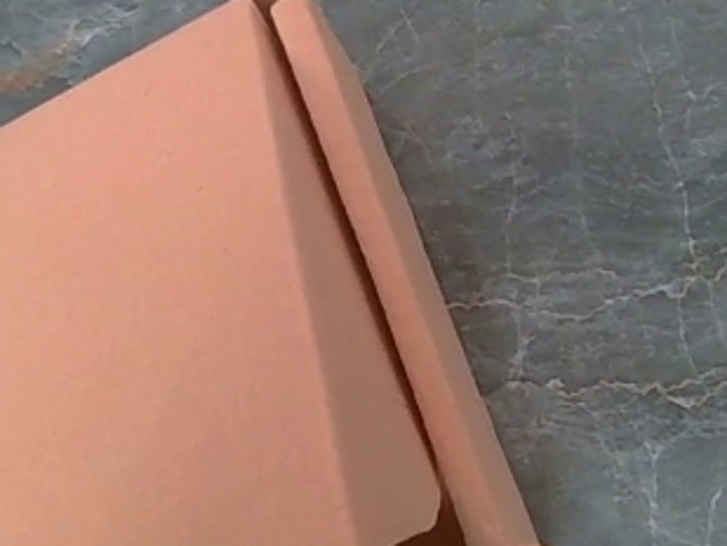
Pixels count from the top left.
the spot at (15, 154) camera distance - 15.3 centimetres
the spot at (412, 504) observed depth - 10.7 centimetres
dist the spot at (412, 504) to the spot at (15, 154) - 9.2 centimetres
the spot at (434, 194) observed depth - 18.2 centimetres
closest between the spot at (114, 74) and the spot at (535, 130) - the spot at (114, 74)
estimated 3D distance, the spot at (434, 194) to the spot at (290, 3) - 4.9 centimetres
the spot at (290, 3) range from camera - 15.1 centimetres
